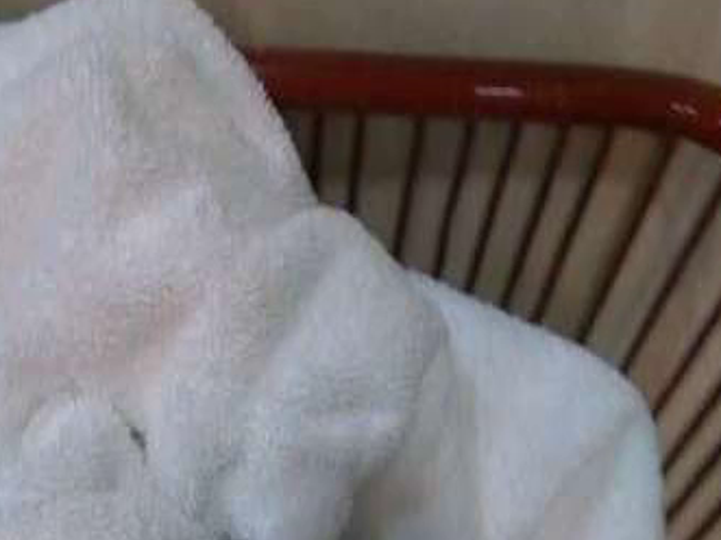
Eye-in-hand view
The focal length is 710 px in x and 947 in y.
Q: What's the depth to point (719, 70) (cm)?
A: 27.4 centimetres from the camera.
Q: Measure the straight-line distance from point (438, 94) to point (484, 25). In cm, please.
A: The distance is about 2.7 centimetres.
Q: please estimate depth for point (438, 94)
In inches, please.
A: Maybe 9.9 inches.
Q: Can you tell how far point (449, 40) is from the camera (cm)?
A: That's 26.6 centimetres.
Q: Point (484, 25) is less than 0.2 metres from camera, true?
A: no
